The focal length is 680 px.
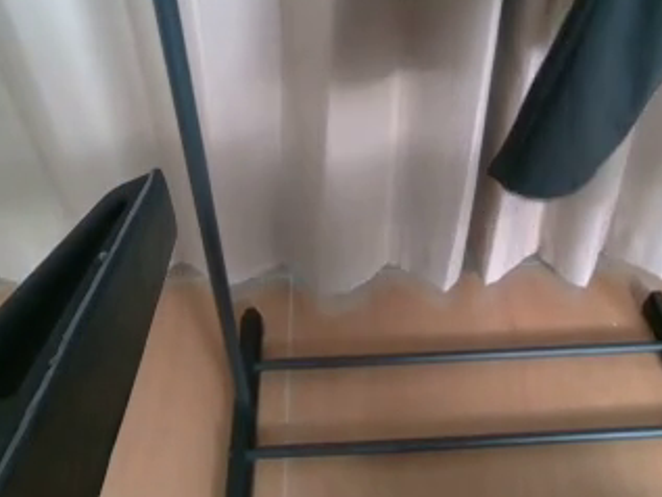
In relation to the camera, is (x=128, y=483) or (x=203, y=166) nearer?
(x=203, y=166)

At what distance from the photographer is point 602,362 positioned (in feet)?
3.983

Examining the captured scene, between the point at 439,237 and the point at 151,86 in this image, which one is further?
the point at 439,237

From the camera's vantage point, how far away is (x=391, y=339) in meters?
1.273

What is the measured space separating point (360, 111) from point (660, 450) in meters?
0.737

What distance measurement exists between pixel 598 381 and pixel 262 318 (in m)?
0.625

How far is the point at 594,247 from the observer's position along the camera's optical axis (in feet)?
4.153

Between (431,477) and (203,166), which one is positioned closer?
(203,166)

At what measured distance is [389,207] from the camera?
1.264m

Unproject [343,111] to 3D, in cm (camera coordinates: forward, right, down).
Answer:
(106.4, 2.0, -21.6)

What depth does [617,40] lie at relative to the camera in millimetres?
455

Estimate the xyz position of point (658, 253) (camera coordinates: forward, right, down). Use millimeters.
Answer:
(1279, 634, 10)

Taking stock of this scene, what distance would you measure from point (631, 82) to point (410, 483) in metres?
0.770

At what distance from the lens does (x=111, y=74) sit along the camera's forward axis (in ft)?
3.487

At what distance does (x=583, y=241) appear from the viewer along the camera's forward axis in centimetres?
124.9

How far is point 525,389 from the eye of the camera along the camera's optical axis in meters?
1.183

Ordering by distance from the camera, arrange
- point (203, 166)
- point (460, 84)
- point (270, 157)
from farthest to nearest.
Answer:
point (270, 157), point (460, 84), point (203, 166)

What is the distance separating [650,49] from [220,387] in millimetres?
934

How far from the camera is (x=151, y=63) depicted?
1041 mm

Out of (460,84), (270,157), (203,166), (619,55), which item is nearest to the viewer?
(619,55)

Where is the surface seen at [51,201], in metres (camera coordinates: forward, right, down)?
(1.237, -0.493, -0.085)

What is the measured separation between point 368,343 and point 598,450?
43.2cm

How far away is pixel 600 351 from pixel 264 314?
62.9cm
